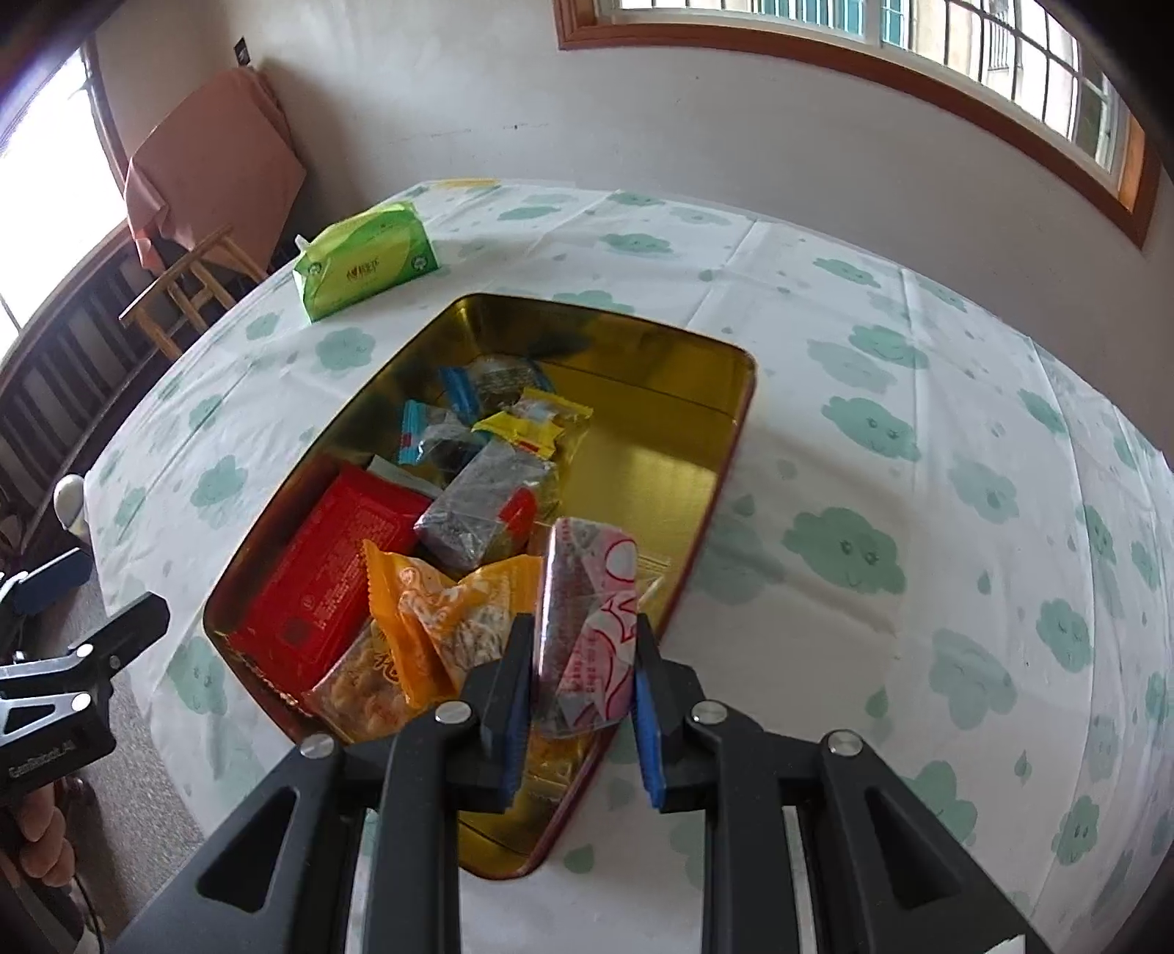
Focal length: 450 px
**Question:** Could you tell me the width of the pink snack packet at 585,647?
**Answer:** Approx. 2.2 centimeters

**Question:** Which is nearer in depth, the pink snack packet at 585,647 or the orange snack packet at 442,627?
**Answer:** The pink snack packet

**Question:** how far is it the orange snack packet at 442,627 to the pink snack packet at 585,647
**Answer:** Approx. 5.8 centimeters

